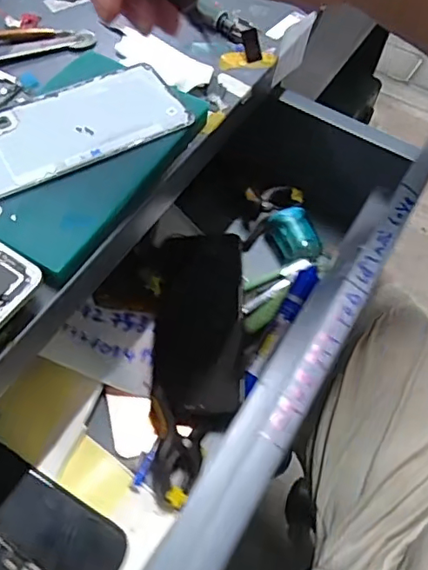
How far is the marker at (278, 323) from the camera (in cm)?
45.2
